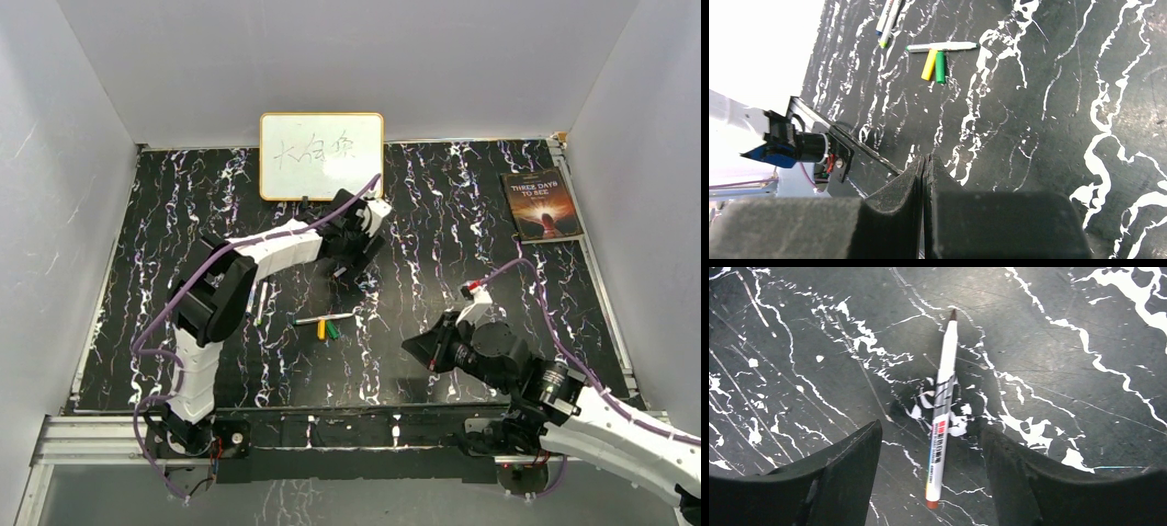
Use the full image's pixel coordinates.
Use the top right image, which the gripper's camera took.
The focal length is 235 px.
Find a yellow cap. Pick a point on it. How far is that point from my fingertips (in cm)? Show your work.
Where the fingertips would meet: at (925, 159), depth ≈ 14.9 cm
Yellow cap: at (928, 64), depth ≈ 32.5 cm
Forward = object depth − fingertip depth = 32.5 − 14.9 = 17.6 cm
Right of the fingertips ≈ -0.4 cm
Down from the fingertips ≈ -11.0 cm
Straight-line distance = √(forward² + right² + down²) = √(17.6² + (-0.4)² + (-11.0)²) = 20.8 cm
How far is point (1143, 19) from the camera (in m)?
0.185
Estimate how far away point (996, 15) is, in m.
0.274
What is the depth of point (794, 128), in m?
0.439
